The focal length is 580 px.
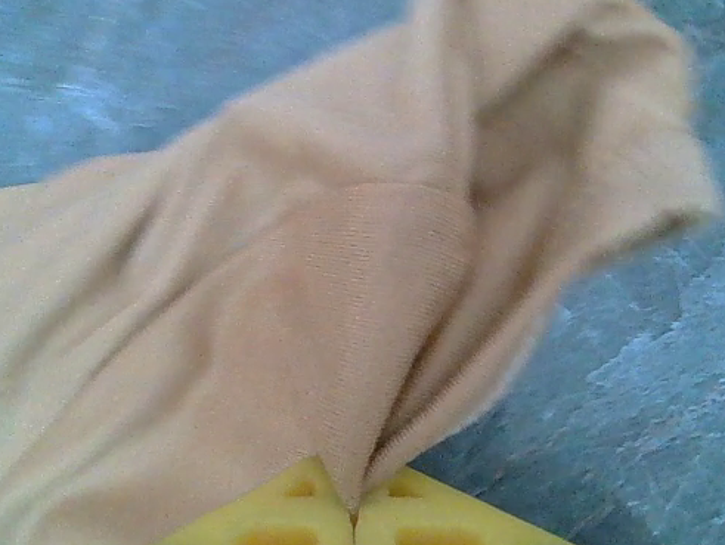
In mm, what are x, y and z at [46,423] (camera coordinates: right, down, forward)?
(-92, 44, 167)

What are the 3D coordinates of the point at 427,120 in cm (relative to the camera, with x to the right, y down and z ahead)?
(1.6, -3.8, 14.5)

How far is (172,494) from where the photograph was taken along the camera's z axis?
16.0cm

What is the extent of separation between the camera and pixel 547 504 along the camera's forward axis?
0.160 m

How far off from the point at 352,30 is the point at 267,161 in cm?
4.2

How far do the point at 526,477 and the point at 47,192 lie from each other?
0.158 meters

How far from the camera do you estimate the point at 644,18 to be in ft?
0.476

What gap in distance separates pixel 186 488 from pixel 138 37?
127 mm

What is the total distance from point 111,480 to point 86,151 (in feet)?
0.310

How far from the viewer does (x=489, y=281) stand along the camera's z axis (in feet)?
0.468

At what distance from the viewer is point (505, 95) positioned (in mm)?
148

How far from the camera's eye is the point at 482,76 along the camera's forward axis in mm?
148

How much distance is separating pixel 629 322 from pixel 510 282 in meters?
0.038

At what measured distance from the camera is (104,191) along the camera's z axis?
0.162 meters

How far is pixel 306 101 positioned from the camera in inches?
6.05

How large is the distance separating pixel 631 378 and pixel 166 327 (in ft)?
0.420

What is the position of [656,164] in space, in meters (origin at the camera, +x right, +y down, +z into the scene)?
(0.072, -0.026, 0.140)

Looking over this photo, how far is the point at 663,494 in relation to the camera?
15.7 cm
